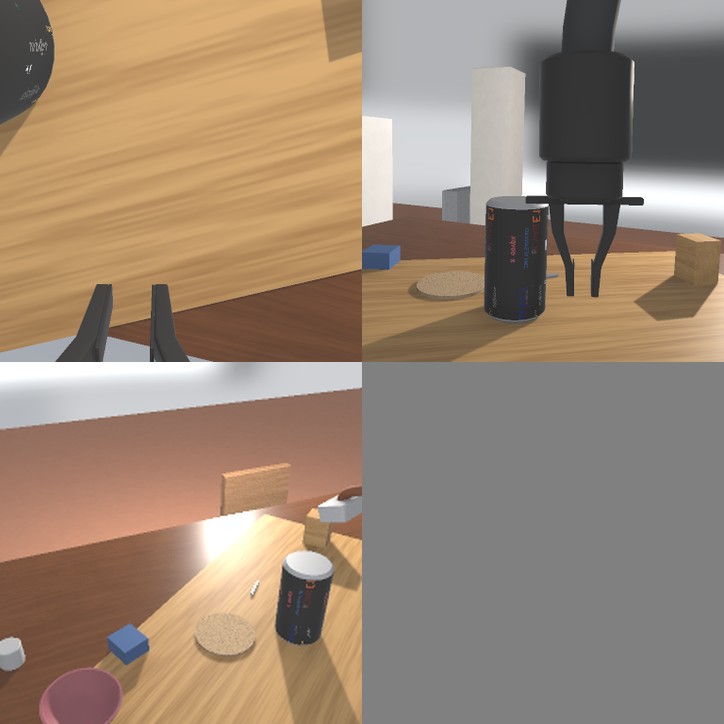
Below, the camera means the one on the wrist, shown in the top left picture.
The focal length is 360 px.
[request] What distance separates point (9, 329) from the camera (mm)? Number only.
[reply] 201
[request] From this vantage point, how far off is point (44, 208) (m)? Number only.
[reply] 0.176
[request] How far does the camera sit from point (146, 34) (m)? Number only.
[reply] 0.151
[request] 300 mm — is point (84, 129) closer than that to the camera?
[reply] yes
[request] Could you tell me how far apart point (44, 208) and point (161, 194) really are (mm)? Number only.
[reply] 59
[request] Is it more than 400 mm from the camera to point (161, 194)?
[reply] no
